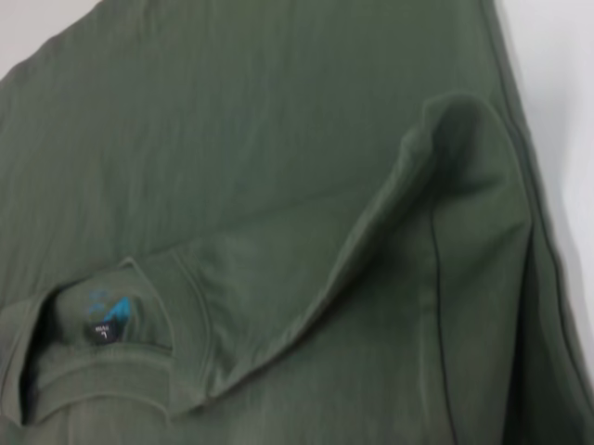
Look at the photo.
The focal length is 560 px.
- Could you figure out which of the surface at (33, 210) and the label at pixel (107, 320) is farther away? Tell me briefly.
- Farther: the surface at (33, 210)
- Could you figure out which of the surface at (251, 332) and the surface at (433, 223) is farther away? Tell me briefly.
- Farther: the surface at (251, 332)
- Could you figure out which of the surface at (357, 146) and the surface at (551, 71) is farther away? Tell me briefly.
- Farther: the surface at (357, 146)
